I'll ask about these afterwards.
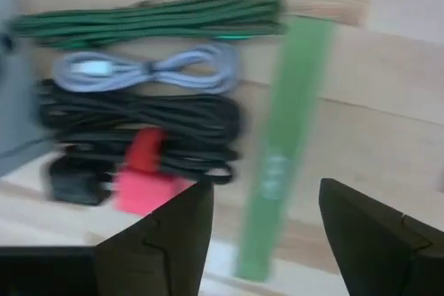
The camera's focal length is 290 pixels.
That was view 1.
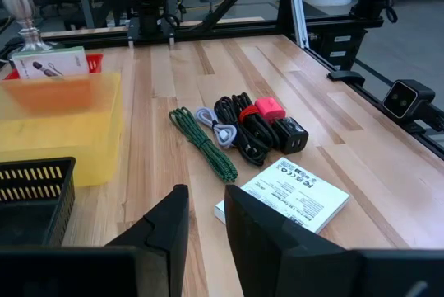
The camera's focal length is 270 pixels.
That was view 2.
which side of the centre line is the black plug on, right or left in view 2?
right
